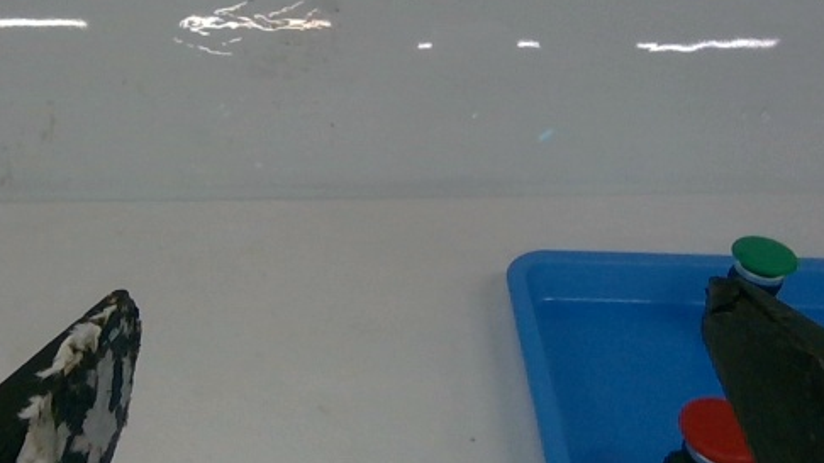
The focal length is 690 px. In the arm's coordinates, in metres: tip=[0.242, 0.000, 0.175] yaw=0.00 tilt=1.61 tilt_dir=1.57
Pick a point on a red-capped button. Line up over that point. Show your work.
Red-capped button: at (714, 460)
Spot straight below the gripper: below the picture
Offset right in the picture ≈ 0.149 m
Offset up in the picture ≈ 0.130 m
Picture right, in the arm's axes = (cos(yaw), sin(yaw)) = (cos(0.00), sin(0.00)) = (1.000, 0.000)
Picture up, in the arm's axes = (-sin(yaw), cos(yaw)) = (0.000, 1.000)
Move = offset right × picture right + offset up × picture up = 0.149 × (1.000, 0.000) + 0.130 × (0.000, 1.000) = (0.149, 0.130) m
New position = tip + move = (0.242, 0.000) + (0.149, 0.130) = (0.391, 0.130) m
Length of the move = √(0.149² + 0.130²) = 0.198 m
Lined up to begin with (within 0.02 m)? 0.198 ≥ 0.02, so no
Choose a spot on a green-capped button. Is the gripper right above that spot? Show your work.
Green-capped button: at (763, 256)
Spot straight below the gripper: below the picture
Offset right in the picture ≈ 0.245 m
Offset up in the picture ≈ 0.276 m
Picture right, in the arm's axes = (cos(yaw), sin(yaw)) = (cos(0.00), sin(0.00)) = (1.000, 0.000)
Picture up, in the arm's axes = (-sin(yaw), cos(yaw)) = (0.000, 1.000)
Move = offset right × picture right + offset up × picture up = 0.245 × (1.000, 0.000) + 0.276 × (0.000, 1.000) = (0.245, 0.276) m
New position = tip + move = (0.242, 0.000) + (0.245, 0.276) = (0.487, 0.276) m
Length of the move = √(0.245² + 0.276²) = 0.369 m
Lined up (within 0.02 m)? 0.369 ≥ 0.02, so no
